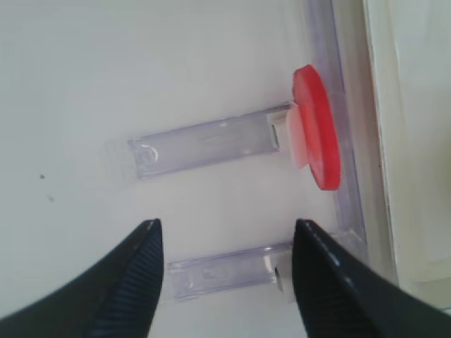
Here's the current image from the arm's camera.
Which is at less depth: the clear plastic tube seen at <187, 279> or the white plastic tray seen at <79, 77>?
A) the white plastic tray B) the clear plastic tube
A)

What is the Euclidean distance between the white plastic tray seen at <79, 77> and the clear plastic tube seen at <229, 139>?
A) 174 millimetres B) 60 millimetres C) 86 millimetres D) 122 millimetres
D)

